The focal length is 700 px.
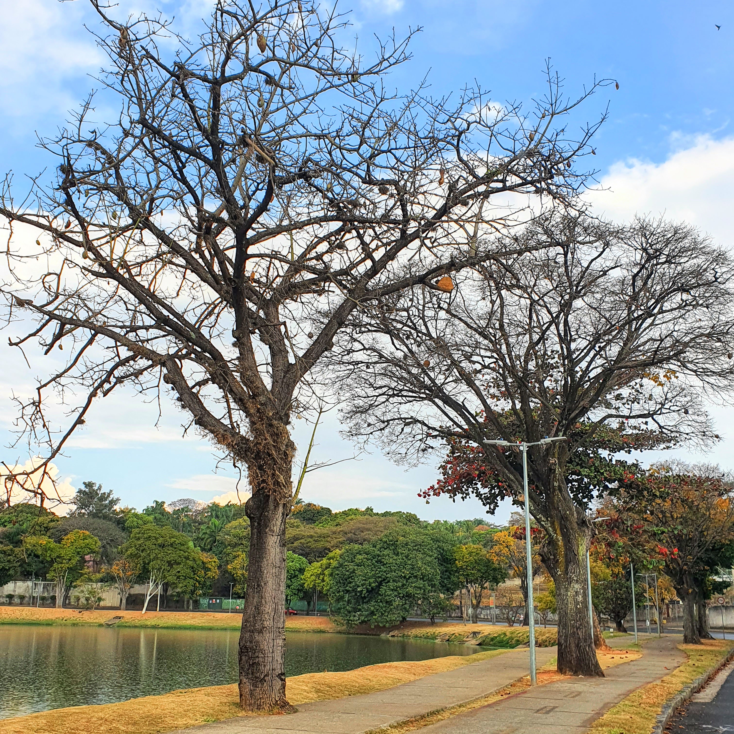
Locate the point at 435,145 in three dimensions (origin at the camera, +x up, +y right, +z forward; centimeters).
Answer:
(307, 95, 972)

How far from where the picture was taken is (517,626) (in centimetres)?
4859

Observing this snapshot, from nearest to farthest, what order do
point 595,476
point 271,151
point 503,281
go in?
point 271,151 → point 503,281 → point 595,476

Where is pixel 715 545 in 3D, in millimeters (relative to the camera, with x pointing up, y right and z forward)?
(-7852, 15315, 30859)

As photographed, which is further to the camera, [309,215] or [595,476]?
[595,476]

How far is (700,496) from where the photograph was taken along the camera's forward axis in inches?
1169

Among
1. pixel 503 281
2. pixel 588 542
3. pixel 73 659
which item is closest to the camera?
pixel 503 281

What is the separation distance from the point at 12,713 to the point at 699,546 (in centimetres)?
2680

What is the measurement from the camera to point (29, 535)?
843 centimetres

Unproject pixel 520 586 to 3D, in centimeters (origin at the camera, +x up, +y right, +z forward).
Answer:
(-1776, 1241, 5688)

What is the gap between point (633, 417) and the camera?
1688 cm

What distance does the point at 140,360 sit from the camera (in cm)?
1010

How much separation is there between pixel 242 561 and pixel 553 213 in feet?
189

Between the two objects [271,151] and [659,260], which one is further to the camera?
[659,260]

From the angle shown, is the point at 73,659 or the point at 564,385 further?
the point at 73,659

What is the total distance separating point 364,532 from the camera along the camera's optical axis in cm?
5962

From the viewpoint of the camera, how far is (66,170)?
8586 mm

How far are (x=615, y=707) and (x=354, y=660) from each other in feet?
72.3

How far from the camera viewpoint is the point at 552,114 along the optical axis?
980 cm

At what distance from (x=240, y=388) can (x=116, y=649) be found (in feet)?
96.2

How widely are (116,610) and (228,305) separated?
5951 cm

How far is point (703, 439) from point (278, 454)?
39.0ft

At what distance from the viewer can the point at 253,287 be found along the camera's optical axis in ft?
34.3
